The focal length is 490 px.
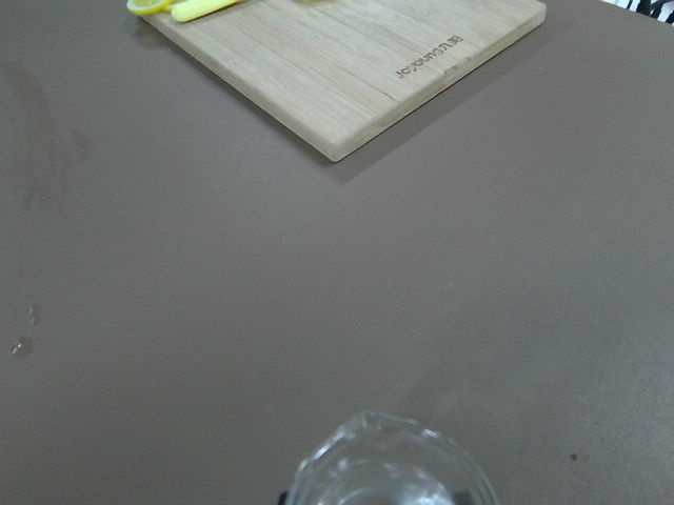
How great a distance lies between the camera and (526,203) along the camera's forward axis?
1.014 ft

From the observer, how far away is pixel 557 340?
0.832ft

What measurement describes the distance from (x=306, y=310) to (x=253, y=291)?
3.6 cm

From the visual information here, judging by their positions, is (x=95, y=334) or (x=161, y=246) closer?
(x=95, y=334)

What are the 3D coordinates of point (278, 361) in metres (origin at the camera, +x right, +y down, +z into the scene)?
(-0.032, 0.060, 0.263)

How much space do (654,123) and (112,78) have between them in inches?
17.61

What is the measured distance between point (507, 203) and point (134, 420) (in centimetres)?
25.1

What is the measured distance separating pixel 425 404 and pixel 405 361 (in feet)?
0.08

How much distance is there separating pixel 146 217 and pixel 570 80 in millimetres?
332

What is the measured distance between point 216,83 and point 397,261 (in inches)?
9.68

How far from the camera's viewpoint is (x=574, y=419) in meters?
0.23

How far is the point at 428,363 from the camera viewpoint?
253 millimetres

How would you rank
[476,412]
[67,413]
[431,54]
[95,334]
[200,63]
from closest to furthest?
[476,412] → [67,413] → [95,334] → [431,54] → [200,63]

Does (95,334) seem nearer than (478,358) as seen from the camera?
No

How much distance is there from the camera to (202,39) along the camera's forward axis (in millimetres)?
438

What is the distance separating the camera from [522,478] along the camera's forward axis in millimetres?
217

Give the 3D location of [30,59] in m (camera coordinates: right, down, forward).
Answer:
(-0.309, -0.192, 0.486)

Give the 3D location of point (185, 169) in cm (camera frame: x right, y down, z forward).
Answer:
(-11.3, -6.0, 36.2)

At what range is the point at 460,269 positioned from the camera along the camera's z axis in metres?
0.28

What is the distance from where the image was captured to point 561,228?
295 mm

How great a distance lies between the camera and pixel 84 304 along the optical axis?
11.77 inches

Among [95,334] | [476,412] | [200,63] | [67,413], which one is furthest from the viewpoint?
[200,63]

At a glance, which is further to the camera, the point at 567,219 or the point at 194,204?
the point at 194,204
